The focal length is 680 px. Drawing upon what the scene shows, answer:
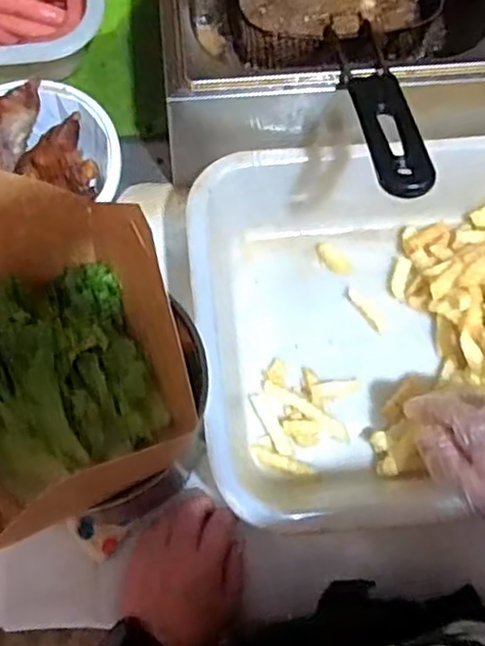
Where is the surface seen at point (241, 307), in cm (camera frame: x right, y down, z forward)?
(-0.3, -1.5, 60.4)

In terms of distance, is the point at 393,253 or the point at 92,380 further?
the point at 393,253

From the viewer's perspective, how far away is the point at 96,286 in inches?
18.11

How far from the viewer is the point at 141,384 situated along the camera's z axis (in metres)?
0.449

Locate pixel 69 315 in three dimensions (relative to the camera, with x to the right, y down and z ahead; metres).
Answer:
(-0.117, -0.006, 0.450)

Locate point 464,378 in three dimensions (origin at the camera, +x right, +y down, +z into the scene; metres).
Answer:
(0.180, 0.043, 0.584)

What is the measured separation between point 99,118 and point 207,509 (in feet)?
1.113

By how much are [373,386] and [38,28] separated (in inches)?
18.30

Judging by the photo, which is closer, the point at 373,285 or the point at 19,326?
the point at 19,326

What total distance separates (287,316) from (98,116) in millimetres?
244

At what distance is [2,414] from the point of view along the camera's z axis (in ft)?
1.428

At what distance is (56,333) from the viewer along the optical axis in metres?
0.443

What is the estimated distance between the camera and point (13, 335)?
44.1 centimetres

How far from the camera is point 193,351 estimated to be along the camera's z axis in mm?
485

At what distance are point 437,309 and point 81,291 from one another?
31.1cm

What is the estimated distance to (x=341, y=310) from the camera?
61.4 centimetres

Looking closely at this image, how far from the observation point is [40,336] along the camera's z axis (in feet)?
1.438

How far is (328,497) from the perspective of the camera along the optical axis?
22.40 inches

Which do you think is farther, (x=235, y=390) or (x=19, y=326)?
(x=235, y=390)

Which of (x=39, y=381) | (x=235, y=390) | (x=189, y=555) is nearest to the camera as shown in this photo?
(x=39, y=381)

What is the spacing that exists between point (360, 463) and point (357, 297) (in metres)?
0.143

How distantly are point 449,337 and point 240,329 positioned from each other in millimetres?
181

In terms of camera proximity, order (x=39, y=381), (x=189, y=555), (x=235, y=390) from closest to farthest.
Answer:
(x=39, y=381) < (x=189, y=555) < (x=235, y=390)
